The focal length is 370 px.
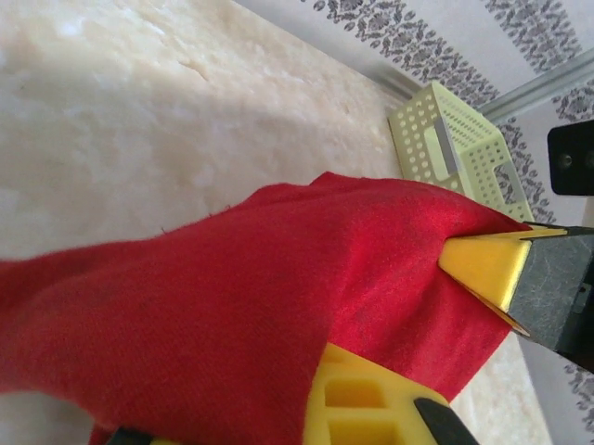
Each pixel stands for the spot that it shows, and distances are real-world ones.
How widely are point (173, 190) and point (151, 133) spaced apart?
46mm

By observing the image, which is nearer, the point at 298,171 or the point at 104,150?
the point at 104,150

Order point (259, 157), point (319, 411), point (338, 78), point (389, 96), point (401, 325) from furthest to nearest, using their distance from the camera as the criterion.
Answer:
1. point (389, 96)
2. point (338, 78)
3. point (259, 157)
4. point (401, 325)
5. point (319, 411)

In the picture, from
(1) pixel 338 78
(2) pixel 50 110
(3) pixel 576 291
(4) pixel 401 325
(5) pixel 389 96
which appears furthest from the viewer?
(5) pixel 389 96

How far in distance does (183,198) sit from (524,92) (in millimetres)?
715

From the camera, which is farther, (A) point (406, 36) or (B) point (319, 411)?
(A) point (406, 36)

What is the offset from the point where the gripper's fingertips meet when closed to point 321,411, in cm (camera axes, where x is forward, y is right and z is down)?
(-3.3, 0.4, -0.3)

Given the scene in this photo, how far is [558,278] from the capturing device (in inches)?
6.62

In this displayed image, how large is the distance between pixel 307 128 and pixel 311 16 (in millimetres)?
153

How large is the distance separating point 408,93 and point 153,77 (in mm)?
482

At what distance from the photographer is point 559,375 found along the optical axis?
64.8cm

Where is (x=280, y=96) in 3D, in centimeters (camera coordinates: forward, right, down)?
(39.3, -1.1, -13.9)

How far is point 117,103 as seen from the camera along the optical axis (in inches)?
10.23

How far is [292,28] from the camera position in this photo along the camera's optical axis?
0.452 meters

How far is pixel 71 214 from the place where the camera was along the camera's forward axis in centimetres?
21.6

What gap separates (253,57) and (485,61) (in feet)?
1.424

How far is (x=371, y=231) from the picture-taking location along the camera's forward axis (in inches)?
4.67

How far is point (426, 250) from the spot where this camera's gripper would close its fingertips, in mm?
86

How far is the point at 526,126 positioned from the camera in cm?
70.8

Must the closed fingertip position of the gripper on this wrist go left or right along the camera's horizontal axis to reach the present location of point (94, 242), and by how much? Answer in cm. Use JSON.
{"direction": "left", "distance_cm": 12.0}

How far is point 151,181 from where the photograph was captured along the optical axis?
0.849 ft

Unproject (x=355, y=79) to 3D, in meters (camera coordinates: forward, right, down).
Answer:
(0.526, 0.093, -0.212)

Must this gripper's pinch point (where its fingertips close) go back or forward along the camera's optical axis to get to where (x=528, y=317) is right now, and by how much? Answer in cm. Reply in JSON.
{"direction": "forward", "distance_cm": 7.6}

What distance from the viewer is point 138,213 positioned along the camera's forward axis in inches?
9.63

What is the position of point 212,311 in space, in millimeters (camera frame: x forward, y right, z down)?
(66, -14, 16)

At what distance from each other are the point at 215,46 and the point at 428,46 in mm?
350

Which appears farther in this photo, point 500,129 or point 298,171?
point 500,129
